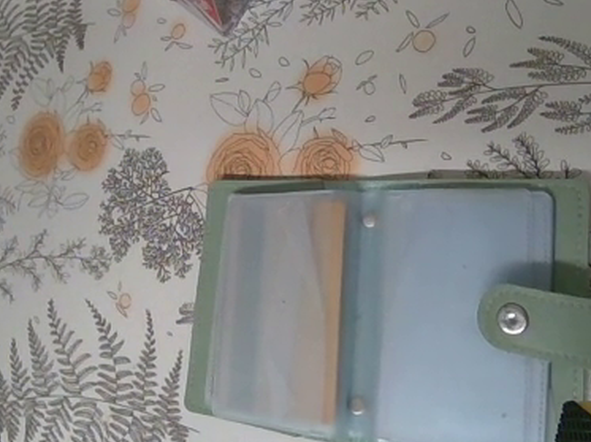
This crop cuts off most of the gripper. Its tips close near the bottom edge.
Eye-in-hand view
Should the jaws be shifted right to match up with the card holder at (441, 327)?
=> Yes
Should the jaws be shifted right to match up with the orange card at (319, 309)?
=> Yes
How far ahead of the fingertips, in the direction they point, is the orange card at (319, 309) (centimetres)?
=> 13.0 centimetres
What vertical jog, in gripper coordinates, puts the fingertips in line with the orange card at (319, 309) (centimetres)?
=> Down: 6.9 centimetres
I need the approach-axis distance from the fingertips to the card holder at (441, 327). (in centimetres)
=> 10.9 centimetres
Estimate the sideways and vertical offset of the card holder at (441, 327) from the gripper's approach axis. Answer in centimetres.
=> Right: 6.0 centimetres and down: 6.2 centimetres
